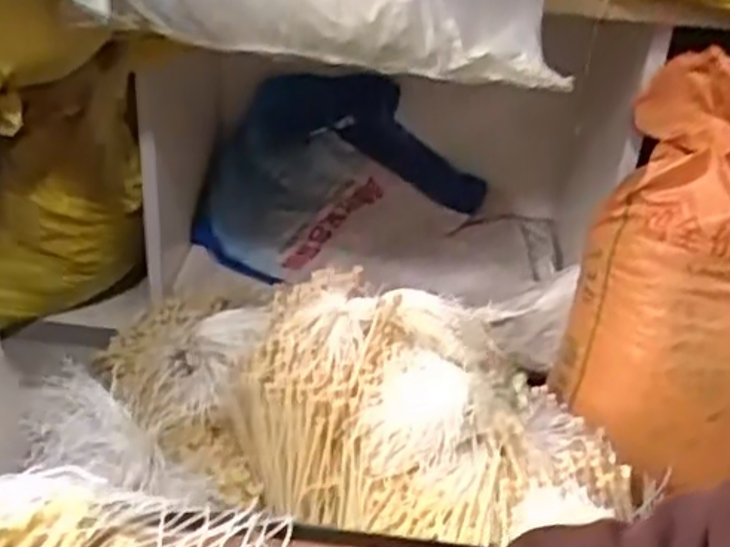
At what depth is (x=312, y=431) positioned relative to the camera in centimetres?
116.8

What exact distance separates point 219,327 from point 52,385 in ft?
1.111

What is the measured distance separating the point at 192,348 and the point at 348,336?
0.874ft

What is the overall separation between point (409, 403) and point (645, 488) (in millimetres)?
402

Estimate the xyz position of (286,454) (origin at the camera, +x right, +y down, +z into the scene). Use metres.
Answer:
(-0.106, 0.242, 1.173)

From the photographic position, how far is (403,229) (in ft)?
6.104

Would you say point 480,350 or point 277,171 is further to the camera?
point 277,171

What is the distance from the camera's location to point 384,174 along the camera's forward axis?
188.2 cm

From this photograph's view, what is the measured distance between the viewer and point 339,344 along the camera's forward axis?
48.24 inches

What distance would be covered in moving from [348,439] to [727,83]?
2.340 feet

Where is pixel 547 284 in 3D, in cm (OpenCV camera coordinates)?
(32.8, 2.1, 159.8)

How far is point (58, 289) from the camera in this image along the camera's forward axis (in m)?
1.627

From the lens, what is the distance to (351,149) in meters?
1.843

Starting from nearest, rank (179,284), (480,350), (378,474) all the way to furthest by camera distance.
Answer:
(378,474), (480,350), (179,284)

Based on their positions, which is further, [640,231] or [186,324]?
[186,324]

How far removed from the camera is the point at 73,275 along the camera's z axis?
5.318 ft

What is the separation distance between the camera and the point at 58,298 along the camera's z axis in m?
1.637

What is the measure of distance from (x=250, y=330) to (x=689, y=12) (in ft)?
2.589

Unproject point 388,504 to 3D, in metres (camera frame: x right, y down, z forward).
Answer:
(0.029, 0.287, 1.087)

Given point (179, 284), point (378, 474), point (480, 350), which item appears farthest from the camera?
point (179, 284)

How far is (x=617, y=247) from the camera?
131.5cm

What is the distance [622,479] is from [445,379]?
252 mm

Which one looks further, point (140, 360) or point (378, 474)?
point (140, 360)
